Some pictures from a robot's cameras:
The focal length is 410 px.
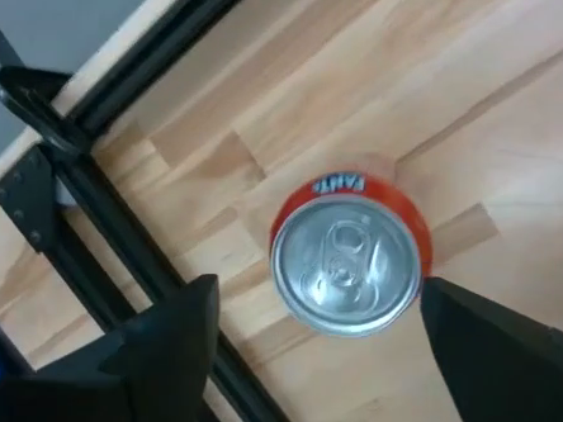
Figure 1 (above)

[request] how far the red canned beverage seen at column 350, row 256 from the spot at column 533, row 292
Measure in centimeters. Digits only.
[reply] 14.6
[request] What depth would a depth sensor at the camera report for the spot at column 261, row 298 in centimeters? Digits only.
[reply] 30.2
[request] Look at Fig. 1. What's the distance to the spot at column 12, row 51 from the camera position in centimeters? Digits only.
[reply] 119.3
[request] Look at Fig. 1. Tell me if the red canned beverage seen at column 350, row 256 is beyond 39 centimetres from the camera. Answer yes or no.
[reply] no
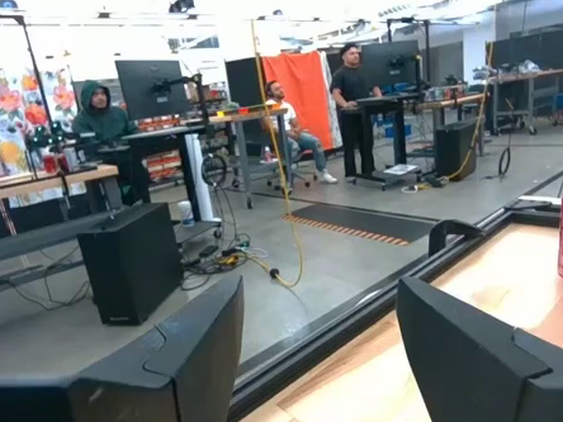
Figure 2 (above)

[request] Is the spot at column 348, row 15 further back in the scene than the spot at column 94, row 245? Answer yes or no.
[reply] yes
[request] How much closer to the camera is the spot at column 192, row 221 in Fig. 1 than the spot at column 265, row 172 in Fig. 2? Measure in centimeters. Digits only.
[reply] 467.8
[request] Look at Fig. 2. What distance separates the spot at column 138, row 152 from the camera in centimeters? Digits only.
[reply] 330.9
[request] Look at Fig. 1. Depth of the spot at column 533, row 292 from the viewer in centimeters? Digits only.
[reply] 25.2
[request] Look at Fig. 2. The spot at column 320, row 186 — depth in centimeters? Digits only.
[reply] 475.5
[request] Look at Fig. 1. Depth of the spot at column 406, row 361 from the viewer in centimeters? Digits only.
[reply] 28.4
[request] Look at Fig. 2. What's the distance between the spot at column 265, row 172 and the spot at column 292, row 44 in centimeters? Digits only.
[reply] 184.7
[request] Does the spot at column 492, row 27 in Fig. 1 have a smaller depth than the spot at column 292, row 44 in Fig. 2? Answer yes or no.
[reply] yes
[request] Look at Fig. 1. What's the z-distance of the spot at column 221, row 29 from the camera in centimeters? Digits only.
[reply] 26.6
